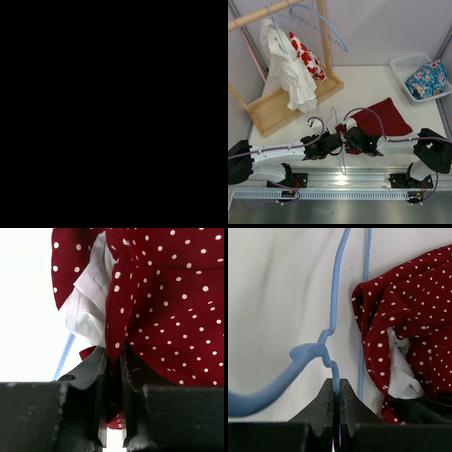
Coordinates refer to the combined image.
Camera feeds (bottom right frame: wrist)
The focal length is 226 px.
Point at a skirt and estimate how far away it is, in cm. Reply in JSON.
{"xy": [451, 323], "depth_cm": 23.3}
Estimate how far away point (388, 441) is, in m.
0.034
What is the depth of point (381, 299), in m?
0.207
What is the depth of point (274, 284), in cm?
19.4
